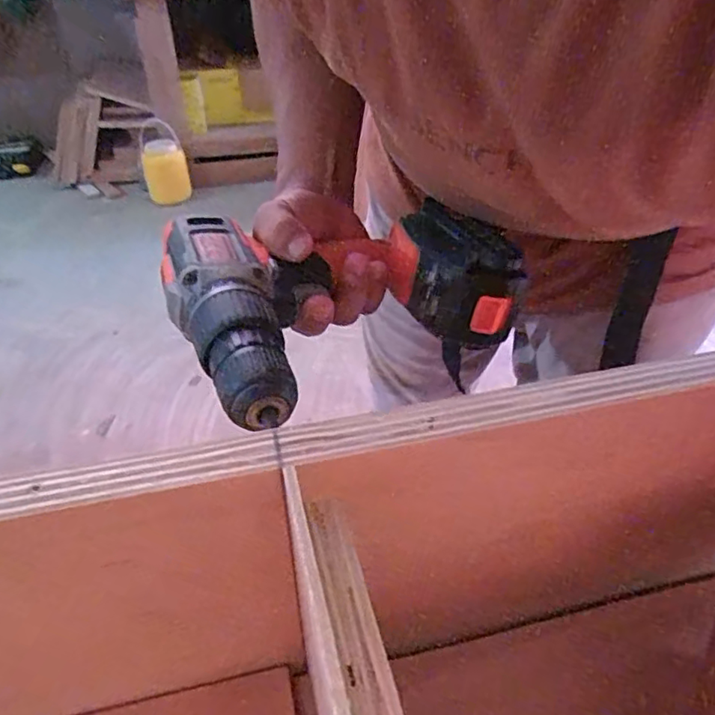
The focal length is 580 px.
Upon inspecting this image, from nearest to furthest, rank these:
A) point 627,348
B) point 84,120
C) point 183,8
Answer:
1. point 627,348
2. point 183,8
3. point 84,120

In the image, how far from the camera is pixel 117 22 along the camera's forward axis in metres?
1.842

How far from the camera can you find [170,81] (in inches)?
78.37

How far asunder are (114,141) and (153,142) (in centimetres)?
27.7

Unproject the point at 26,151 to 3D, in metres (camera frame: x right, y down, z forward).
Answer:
(-1.336, -0.831, 2.347)

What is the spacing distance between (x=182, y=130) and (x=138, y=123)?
152 mm

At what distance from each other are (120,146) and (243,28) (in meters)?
0.660

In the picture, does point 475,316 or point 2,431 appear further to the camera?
point 2,431

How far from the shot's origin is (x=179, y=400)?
143.5 centimetres

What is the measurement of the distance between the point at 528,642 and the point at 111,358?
146.4 cm

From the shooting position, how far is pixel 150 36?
188.7 centimetres

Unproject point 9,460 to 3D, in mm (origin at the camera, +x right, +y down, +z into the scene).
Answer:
(-758, 225, 1267)

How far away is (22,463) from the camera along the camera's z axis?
126.9cm

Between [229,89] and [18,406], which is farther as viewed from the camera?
[229,89]

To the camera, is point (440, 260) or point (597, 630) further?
point (440, 260)

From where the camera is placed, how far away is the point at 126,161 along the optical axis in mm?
2292

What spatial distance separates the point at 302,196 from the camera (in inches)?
16.49

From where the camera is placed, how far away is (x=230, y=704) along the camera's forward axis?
26.3cm

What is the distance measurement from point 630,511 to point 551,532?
43 mm

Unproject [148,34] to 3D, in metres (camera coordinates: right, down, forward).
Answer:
(-0.676, -1.044, 1.880)

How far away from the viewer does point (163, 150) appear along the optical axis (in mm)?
2126

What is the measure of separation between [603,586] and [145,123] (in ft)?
7.133

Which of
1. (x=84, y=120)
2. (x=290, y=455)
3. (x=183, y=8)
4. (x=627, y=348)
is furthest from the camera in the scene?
(x=84, y=120)
